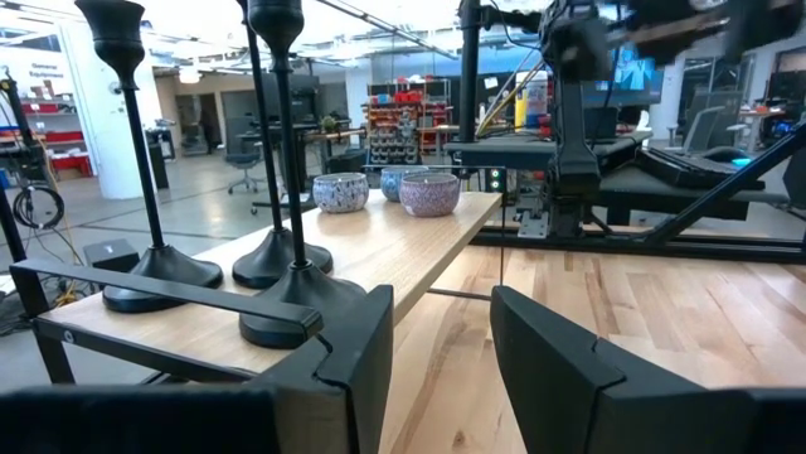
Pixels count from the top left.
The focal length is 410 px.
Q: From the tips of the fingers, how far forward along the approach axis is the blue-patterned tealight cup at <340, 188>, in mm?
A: 362 mm
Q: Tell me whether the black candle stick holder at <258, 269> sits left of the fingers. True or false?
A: true
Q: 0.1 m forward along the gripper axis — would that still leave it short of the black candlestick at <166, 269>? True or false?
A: true
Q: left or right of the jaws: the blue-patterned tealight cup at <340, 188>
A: left
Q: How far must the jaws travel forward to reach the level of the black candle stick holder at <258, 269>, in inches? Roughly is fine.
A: 7 in
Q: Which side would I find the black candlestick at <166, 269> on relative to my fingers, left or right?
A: left
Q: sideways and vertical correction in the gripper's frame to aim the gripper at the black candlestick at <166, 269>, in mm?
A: left: 175 mm, then down: 64 mm
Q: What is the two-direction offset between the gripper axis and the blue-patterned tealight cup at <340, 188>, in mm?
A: left: 87 mm, then down: 59 mm
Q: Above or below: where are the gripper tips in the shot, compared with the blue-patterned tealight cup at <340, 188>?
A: below
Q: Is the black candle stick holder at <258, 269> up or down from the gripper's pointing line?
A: down
